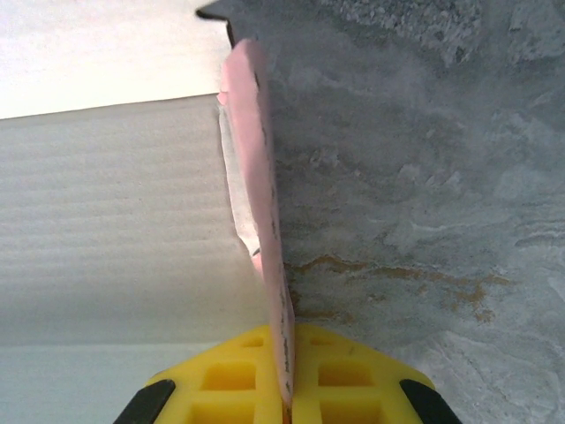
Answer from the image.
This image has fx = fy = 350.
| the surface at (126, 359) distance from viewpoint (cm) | 10.9 |
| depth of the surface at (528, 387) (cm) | 10.0 |
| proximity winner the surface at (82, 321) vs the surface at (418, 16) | surface at (418, 16) |
